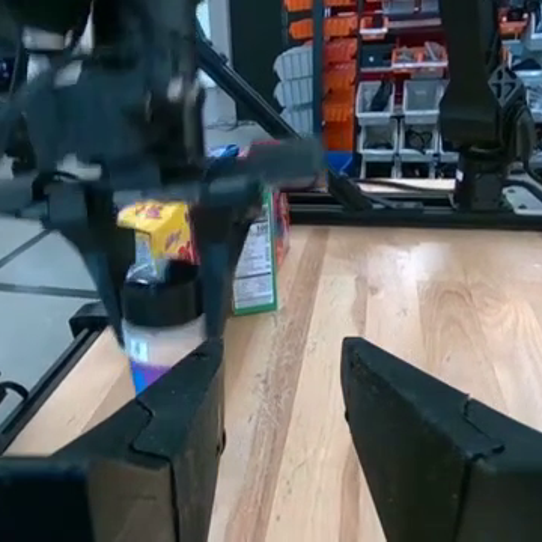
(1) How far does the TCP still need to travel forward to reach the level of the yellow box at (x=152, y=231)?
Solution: Still 22.4 cm.
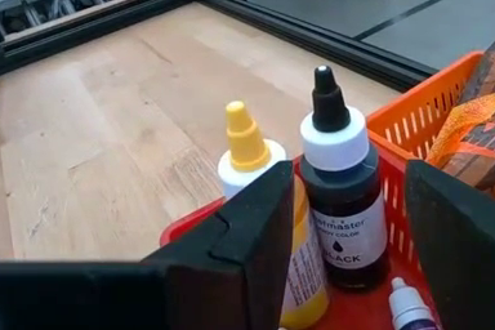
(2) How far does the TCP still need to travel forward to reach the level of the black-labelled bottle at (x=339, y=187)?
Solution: Still 4.8 cm.
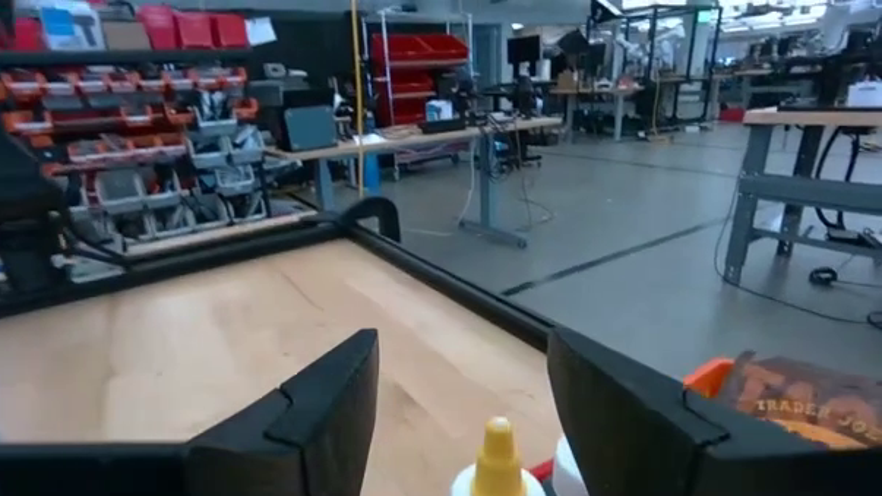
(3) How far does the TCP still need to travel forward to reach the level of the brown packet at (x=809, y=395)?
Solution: Still 8.7 cm.
